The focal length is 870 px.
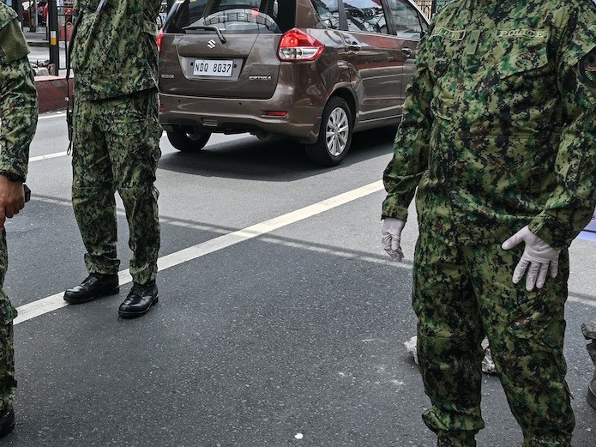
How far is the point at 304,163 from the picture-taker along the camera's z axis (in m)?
8.23

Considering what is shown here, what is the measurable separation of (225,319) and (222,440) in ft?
3.91

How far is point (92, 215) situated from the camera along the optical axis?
4.42 meters

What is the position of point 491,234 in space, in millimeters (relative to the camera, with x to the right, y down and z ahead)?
(539, 30, 2460)

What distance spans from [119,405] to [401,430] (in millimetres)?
1065

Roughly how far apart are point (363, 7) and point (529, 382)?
6.35 meters

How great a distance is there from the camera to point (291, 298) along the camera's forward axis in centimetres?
457

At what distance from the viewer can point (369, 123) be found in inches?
334

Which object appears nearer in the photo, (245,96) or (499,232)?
(499,232)

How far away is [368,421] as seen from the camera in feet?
10.7

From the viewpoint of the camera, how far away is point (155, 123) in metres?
4.36

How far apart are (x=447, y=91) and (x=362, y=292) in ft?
7.51

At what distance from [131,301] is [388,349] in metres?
1.29

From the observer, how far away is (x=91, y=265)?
453 cm

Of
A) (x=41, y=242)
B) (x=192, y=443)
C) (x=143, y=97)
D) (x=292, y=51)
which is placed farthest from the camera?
(x=292, y=51)

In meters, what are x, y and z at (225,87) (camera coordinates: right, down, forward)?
(-0.62, -1.17, 7.45)

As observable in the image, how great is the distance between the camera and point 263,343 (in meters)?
3.96

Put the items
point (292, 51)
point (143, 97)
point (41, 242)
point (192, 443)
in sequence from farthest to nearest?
point (292, 51), point (41, 242), point (143, 97), point (192, 443)

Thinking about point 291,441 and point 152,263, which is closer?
point 291,441

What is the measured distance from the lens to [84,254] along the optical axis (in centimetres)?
502

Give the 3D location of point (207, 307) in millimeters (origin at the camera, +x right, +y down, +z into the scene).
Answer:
(-455, 424, 4401)

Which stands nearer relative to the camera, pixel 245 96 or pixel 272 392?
pixel 272 392

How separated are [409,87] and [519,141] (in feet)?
1.45
